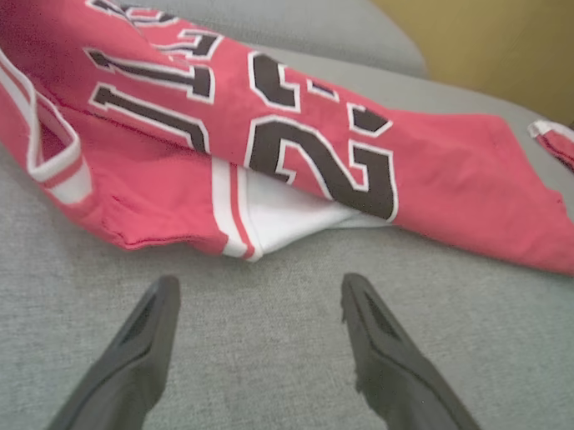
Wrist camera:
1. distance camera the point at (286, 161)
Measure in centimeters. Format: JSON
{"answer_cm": 18.9}
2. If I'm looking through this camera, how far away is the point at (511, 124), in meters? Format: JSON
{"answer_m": 0.464}
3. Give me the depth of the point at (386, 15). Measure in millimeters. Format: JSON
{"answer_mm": 872}
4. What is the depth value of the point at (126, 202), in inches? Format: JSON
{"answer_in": 6.3}
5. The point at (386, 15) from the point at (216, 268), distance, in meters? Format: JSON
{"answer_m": 0.854}
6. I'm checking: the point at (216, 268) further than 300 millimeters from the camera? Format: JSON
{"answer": false}
